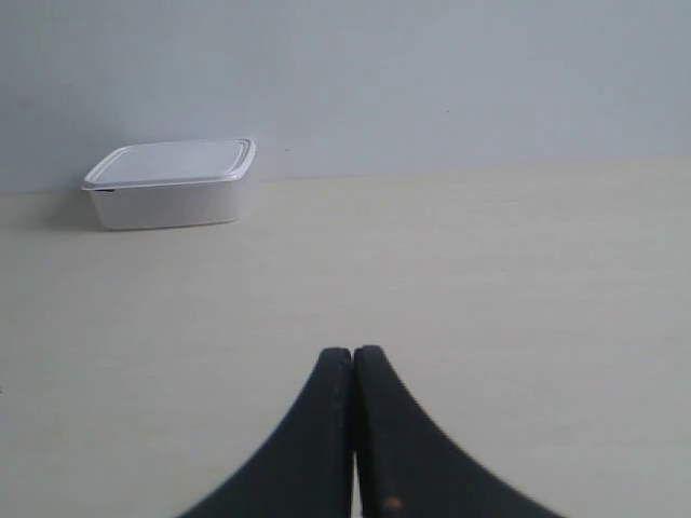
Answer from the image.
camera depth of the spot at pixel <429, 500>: 0.063 meters
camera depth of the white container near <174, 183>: 0.594 meters
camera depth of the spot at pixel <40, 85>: 0.676 meters
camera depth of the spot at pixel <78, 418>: 0.379 meters
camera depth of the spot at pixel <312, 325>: 0.448 meters
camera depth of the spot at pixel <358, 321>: 0.447 meters
